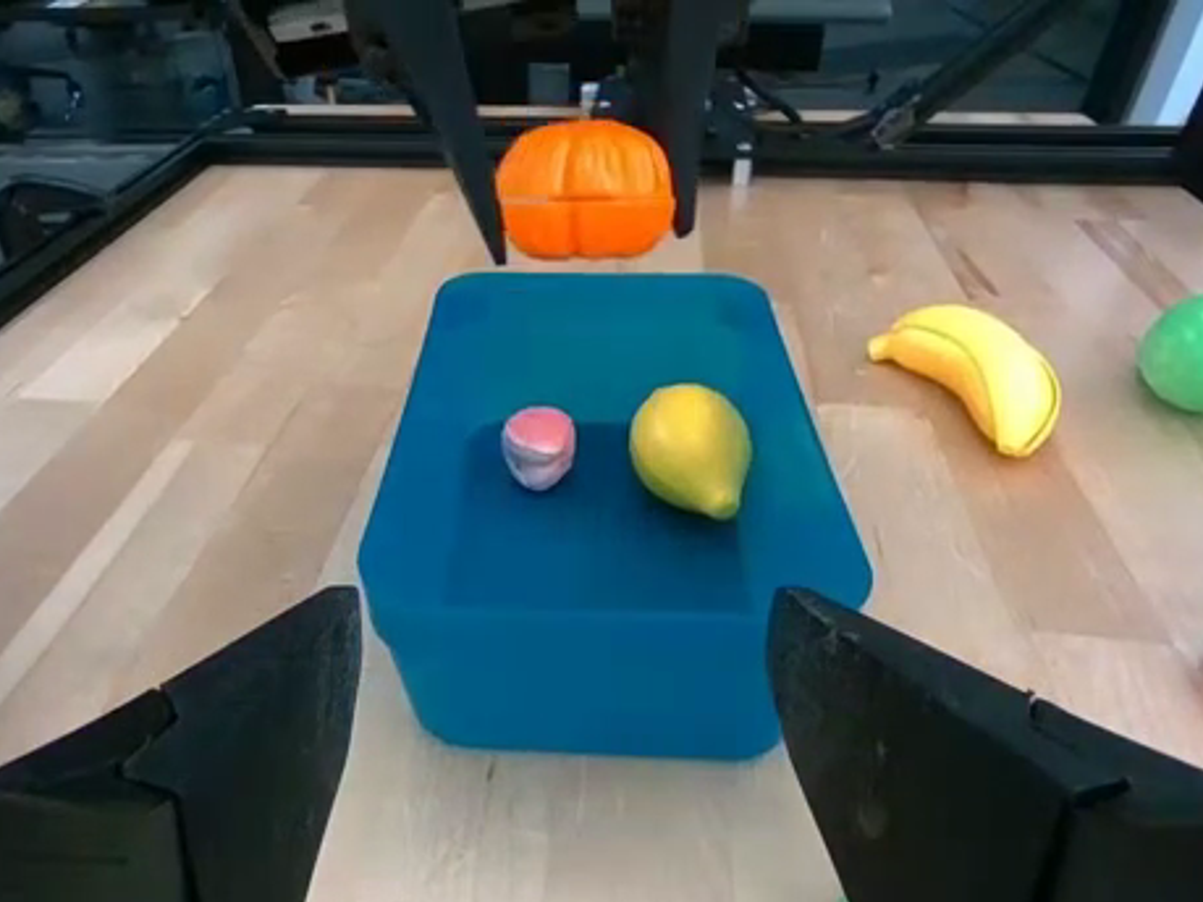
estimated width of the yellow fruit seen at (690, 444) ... 44 millimeters.
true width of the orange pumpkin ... 48 millimeters.
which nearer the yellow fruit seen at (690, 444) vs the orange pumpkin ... The orange pumpkin.
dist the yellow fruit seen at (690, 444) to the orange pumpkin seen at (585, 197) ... 102 millimeters.
